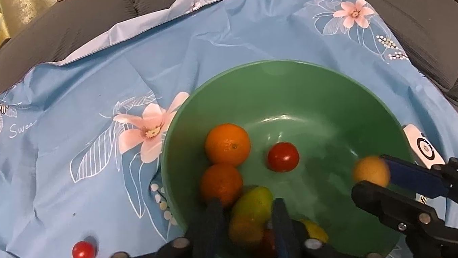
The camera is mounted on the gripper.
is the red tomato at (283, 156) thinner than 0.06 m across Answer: Yes.
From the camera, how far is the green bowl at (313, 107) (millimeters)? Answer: 228
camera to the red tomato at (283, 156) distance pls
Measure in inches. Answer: 7.8
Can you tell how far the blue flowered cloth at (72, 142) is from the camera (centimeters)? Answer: 22.1
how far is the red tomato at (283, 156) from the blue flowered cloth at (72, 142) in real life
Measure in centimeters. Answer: 29.7
